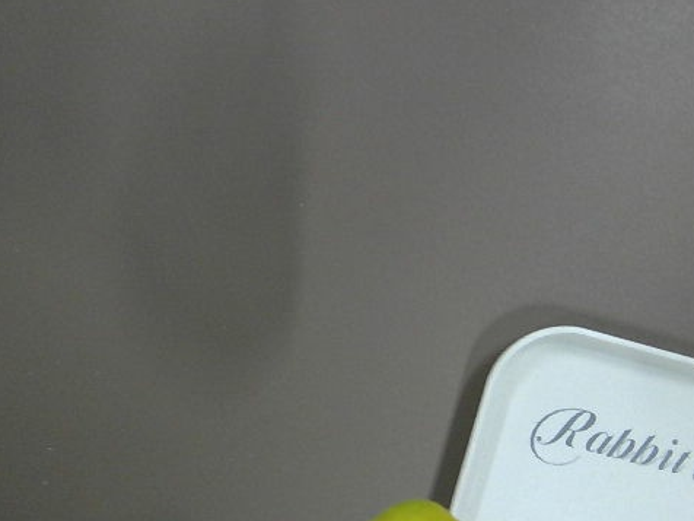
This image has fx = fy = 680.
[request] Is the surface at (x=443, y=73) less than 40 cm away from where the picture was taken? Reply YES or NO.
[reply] YES.
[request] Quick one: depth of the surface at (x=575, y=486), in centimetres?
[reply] 28
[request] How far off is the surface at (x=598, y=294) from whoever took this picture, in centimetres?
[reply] 28
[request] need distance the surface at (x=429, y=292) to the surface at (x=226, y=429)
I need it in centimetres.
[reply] 10
